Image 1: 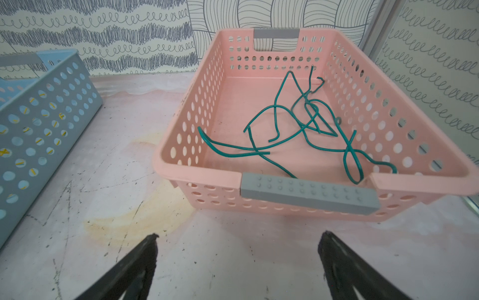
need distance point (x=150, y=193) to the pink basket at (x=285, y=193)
6.3 in
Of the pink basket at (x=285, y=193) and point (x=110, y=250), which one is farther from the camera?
Point (x=110, y=250)
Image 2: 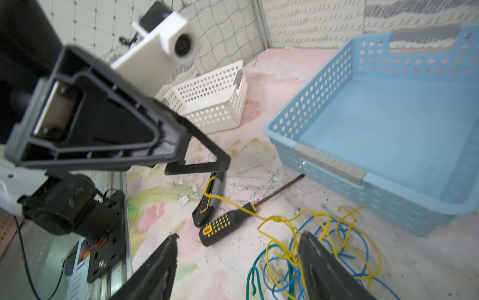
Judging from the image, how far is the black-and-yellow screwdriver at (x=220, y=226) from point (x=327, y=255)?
7.9 in
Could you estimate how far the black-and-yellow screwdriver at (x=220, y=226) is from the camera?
9.9 in
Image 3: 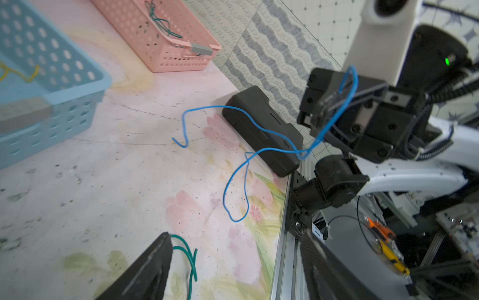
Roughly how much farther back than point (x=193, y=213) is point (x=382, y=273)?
8.1 in
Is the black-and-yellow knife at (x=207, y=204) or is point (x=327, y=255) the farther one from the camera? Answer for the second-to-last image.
The black-and-yellow knife at (x=207, y=204)
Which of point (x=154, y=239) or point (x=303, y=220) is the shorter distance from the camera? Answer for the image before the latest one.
Point (x=303, y=220)
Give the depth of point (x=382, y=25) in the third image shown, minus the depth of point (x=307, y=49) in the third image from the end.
-6.3 in
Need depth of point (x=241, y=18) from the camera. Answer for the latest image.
22.6 in
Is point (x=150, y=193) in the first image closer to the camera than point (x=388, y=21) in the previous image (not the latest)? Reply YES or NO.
YES
